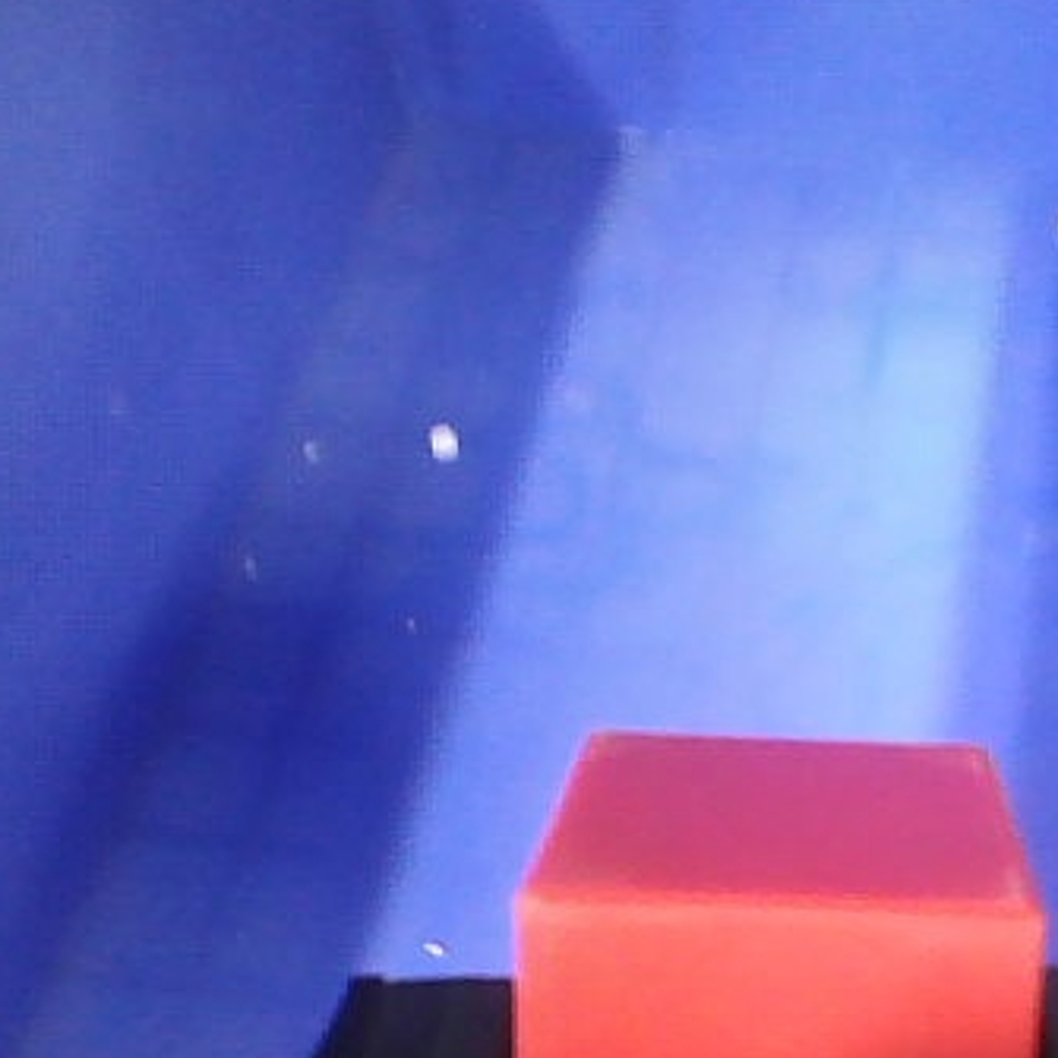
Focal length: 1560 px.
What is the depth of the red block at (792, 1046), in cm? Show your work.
True span ≈ 3.3 cm
Opposite edges: (517, 1036), (1035, 1056)
Span in the image = √((1035 − 517)² + (1056 − 1036)²) = 518 px
Depth = focal length × true span ÷ span in the image = 1560 × 3.3 ÷ 518 = 9.9 cm
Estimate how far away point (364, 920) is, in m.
0.334
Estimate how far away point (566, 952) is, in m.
0.098
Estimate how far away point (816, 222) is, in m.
0.442
